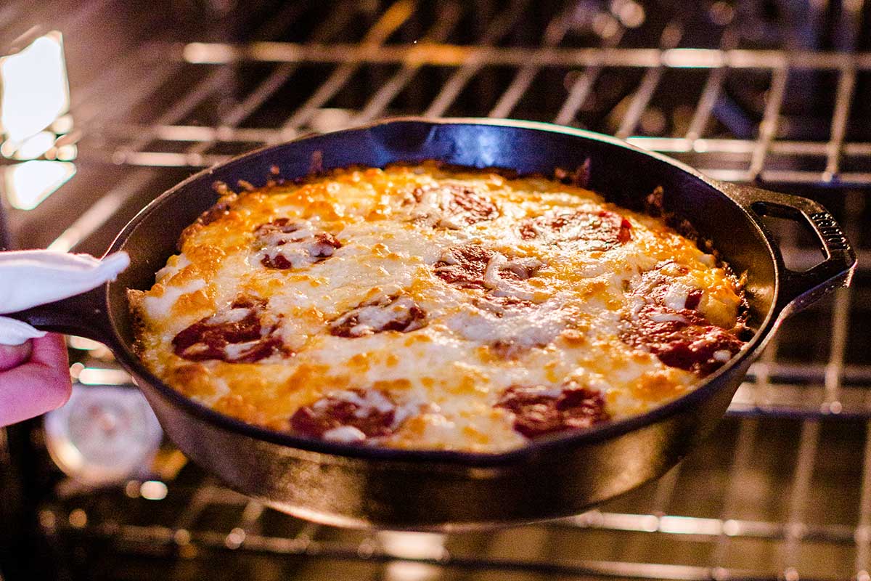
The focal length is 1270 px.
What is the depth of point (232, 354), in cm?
58.7
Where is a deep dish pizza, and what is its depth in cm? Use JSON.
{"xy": [435, 311], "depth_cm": 60.7}
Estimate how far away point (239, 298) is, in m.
0.623
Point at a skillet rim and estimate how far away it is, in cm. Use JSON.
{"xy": [453, 457], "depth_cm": 47.0}
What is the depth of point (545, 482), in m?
0.509
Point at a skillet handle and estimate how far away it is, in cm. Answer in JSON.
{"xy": [824, 234], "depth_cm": 59.2}
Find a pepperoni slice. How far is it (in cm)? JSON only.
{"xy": [681, 339], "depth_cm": 59.0}
